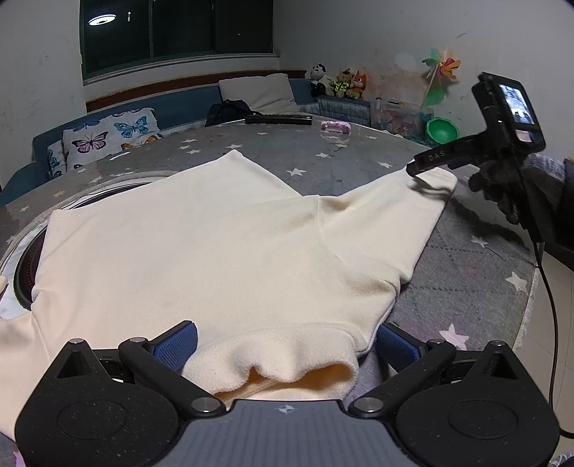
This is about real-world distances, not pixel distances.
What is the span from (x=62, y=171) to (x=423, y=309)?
174.6 cm

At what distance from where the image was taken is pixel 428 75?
160.4 cm

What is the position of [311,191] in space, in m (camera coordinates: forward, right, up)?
(0.311, 0.027, 0.047)

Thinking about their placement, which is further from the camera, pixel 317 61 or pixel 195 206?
pixel 317 61

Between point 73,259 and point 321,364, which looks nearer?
point 321,364

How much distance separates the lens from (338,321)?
15.4 centimetres

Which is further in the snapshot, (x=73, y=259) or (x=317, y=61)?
(x=317, y=61)

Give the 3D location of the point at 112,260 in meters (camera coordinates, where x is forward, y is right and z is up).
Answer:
(0.207, -0.150, -0.021)

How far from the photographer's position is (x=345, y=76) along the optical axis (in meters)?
2.150

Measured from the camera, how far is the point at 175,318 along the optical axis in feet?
0.518

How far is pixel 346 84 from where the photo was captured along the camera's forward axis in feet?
7.145

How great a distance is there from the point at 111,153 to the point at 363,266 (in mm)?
1490

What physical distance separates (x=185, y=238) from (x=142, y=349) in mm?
159

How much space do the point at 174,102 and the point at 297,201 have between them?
1.794 metres

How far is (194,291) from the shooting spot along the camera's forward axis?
178 millimetres

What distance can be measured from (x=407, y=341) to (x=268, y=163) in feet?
1.091

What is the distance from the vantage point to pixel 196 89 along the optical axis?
171.3cm

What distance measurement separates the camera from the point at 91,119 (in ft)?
4.236

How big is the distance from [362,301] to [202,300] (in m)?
0.102

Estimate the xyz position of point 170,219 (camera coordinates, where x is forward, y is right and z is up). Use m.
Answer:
(0.259, -0.114, 0.016)

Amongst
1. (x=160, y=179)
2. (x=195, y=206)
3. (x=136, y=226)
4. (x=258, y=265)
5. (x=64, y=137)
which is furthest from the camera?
(x=64, y=137)

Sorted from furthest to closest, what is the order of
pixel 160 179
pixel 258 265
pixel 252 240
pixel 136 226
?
1. pixel 160 179
2. pixel 136 226
3. pixel 252 240
4. pixel 258 265

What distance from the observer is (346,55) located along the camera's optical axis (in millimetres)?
2087
